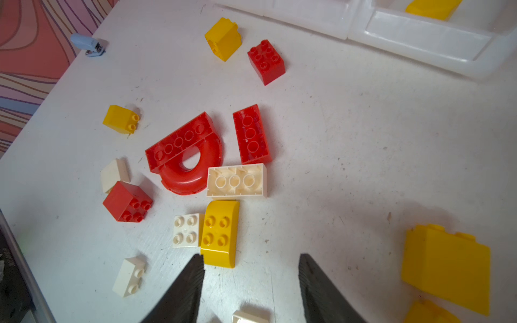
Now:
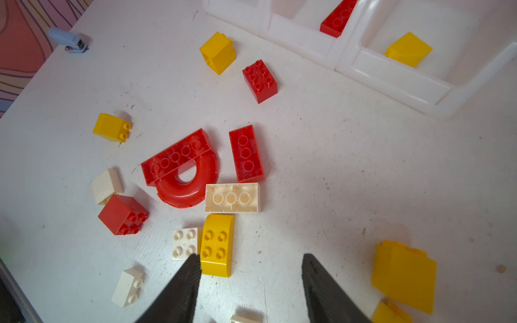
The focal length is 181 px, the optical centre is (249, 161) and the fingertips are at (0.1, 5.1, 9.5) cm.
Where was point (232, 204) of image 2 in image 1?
[235, 188]
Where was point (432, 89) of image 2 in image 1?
[467, 42]
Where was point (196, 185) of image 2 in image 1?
[199, 170]
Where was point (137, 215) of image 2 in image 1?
[140, 202]
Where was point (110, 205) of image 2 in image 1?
[115, 191]
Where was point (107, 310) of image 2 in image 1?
[109, 301]
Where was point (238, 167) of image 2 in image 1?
[242, 148]
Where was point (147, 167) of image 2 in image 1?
[151, 153]
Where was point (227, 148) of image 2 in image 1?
[231, 132]
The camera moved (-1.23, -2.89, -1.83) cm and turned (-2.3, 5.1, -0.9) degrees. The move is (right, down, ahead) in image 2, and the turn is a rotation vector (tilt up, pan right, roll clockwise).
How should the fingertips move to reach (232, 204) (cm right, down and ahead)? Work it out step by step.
In image 1: (235, 188)
Lens distortion: small
Corrected for the turn = (235, 188) rotated by (2.3, -5.1, 0.9) degrees = (218, 181)
Disparity in y = 181 - 204 = -23 px
Pixels from centre = 181 - 161 = 20 px
Depth = (focal length * move down - pixels from centre * move ahead) / disparity = (181 * (-2.89) - 20 * (-1.83)) / (-23) = (-523.09 - (-36.6)) / (-23) = -486.49 / (-23) = 21.2 cm
Right of the camera ~ -2.0 cm
Down from the camera ~ 4.7 cm
From the fingertips = (right, down, depth) - fingertips = (-2.0, 4.7, 21.2) - (0.1, 5.1, 9.5) = (-2.1, -0.4, 11.7) cm
Between the fingers? no
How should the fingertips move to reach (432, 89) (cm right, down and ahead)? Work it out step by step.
In image 1: (467, 42)
Lens distortion: small
Corrected for the turn = (467, 42) rotated by (2.3, -5.1, 0.9) degrees = (438, 47)
Disparity in y = 47 - 89 = -42 px
Pixels from centre = 47 - 161 = -114 px
Depth = (focal length * move down - pixels from centre * move ahead) / disparity = (181 * (-2.89) - (-114) * (-1.83)) / (-42) = (-523.09 - 208.62) / (-42) = -731.71 / (-42) = 17.4 cm
Right of the camera ~ 17.6 cm
Down from the camera ~ -6.5 cm
From the fingertips = (right, down, depth) - fingertips = (17.6, -6.5, 17.4) - (0.1, 5.1, 9.5) = (17.5, -11.6, 7.9) cm
Between the fingers? no
